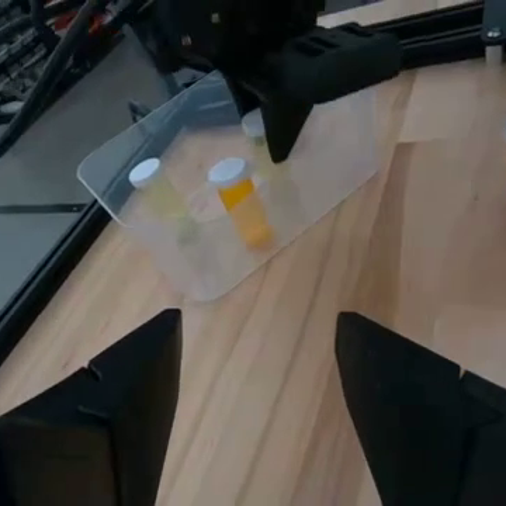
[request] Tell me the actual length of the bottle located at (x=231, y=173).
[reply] ~0.064 m
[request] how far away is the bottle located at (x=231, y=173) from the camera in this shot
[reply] ~0.286 m
